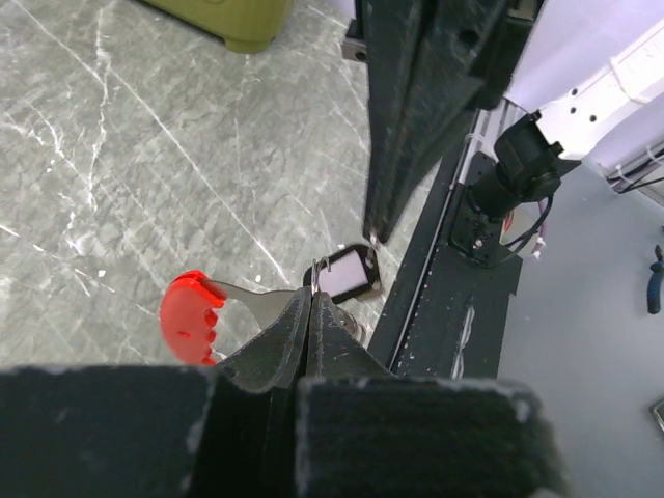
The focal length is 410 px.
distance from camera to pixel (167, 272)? The depth is 0.385 m.
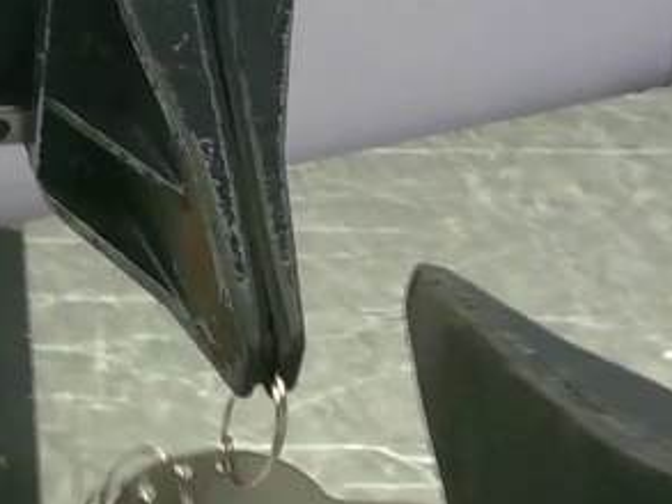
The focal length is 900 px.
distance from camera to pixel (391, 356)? The depth is 0.662 m.
